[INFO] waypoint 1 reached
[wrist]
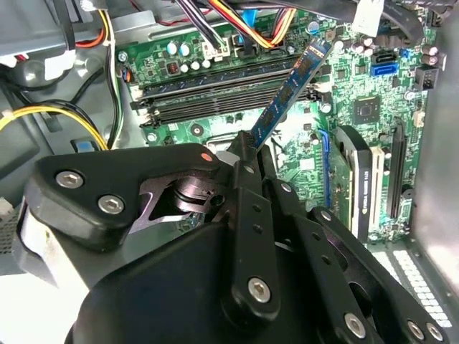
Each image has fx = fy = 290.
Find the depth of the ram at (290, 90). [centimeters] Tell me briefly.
I'd estimate 15.4 centimeters.

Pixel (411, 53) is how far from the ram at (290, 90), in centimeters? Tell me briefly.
They're about 12.9 centimeters apart.

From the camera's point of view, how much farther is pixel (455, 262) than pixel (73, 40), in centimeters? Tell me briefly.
Just about 6.6 centimeters.

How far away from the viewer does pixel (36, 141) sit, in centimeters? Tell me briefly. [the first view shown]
The camera is 27.8 centimeters from pixel (36, 141).

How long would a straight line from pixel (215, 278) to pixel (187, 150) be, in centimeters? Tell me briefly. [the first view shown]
Estimated: 5.6 centimeters.

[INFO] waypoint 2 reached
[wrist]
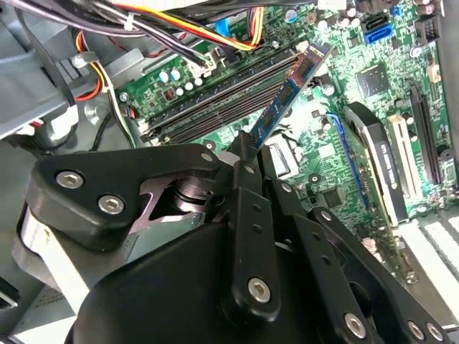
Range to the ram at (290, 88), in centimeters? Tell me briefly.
About 15.6 centimeters.

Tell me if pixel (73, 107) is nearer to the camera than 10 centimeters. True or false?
False.

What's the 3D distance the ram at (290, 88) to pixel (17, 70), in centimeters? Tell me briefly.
approx 15.7 centimeters

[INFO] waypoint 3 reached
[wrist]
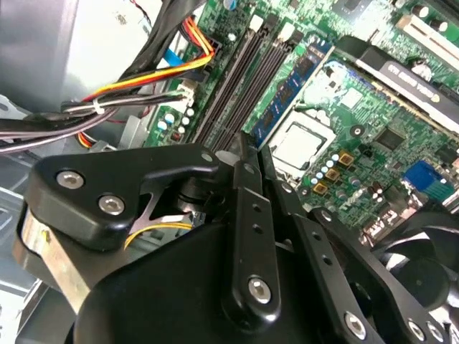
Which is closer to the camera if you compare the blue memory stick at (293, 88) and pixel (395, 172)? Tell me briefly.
The blue memory stick at (293, 88), I think.

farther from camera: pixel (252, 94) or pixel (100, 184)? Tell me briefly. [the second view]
My answer is pixel (252, 94).

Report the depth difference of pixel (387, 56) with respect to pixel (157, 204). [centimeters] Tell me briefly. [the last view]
I'd say 3.6 centimeters.

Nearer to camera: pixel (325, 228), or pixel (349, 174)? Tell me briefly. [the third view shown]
Pixel (325, 228) is closest.

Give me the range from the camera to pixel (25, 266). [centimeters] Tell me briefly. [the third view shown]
Estimated at 8.2 centimeters.

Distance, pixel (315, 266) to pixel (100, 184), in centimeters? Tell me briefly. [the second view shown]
It's about 6.4 centimeters.

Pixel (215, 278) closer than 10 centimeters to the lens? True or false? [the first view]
True.

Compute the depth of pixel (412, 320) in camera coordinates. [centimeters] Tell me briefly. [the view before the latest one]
Estimated at 8.2 centimeters.

